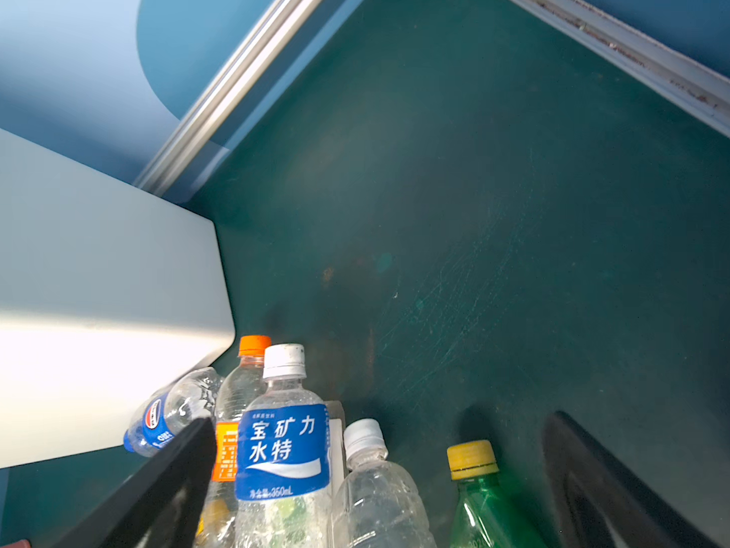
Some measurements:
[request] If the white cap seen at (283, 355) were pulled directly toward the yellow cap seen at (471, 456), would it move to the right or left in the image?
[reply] right
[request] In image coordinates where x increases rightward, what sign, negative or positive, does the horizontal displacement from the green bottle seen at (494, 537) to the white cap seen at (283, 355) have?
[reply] negative
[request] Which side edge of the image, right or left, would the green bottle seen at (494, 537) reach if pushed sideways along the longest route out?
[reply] left
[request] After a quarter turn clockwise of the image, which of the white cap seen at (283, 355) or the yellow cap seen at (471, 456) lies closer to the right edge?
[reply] the white cap
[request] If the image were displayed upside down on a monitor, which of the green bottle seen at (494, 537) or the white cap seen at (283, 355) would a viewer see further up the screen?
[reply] the green bottle
